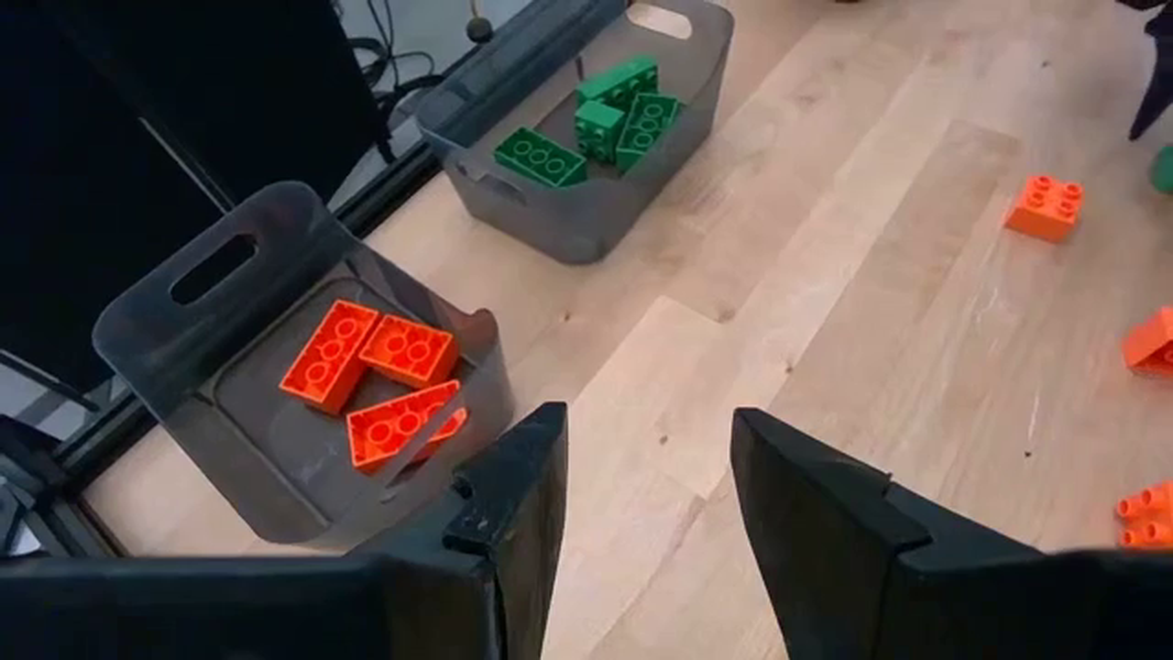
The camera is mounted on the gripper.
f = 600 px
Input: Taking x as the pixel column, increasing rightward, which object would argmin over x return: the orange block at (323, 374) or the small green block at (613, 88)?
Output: The orange block
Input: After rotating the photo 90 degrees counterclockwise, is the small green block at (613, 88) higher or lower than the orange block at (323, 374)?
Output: Higher
